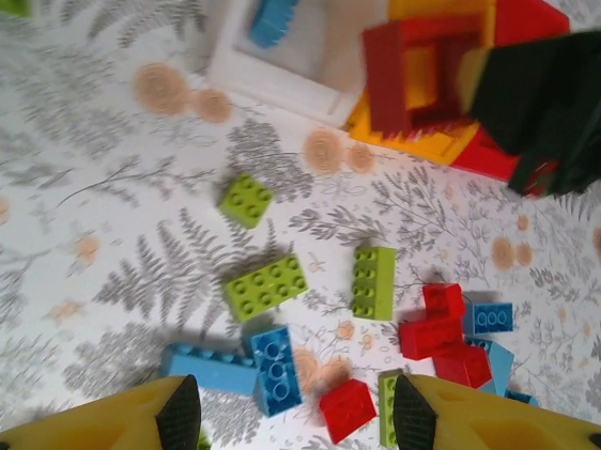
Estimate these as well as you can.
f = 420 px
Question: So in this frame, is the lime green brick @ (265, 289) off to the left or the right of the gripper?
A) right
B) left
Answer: B)

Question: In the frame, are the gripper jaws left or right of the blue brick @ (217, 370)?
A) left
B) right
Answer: B)

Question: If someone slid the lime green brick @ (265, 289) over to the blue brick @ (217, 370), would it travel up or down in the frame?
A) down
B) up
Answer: A)

